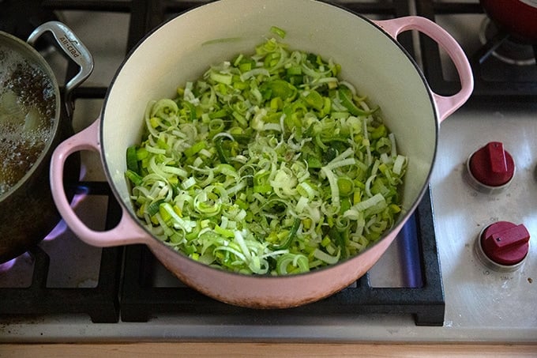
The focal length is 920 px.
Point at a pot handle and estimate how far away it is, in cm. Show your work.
Position in the image: (65, 209)
Endpoints: (62, 142), (113, 245)
Span in pixels = √((113 − 62)² + (245 − 142)²) = 115 px
True span ≈ 9.0 cm
Depth = focal length × true span / span in pixels = 920 × 9.0 / 115 = 72.0 cm
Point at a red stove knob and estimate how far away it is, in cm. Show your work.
Position in the image: (503, 246)
Endpoints: (478, 254), (529, 237)
Span in pixels = √((529 − 478)² + (254 − 237)²) = 54 px
True span ≈ 4.9 cm
Depth = focal length × true span / span in pixels = 920 × 4.9 / 54 = 83.5 cm
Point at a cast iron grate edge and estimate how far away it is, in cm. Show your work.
Position in the image: (336, 303)
Endpoints: (122, 299), (440, 284)
Span in pixels = √((440 − 122)² + (299 − 284)²) = 318 px
True span ≈ 28.2 cm
Depth = focal length × true span / span in pixels = 920 × 28.2 / 318 = 81.6 cm
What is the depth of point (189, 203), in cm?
83.1
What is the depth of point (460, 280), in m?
0.85
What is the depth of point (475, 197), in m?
0.89
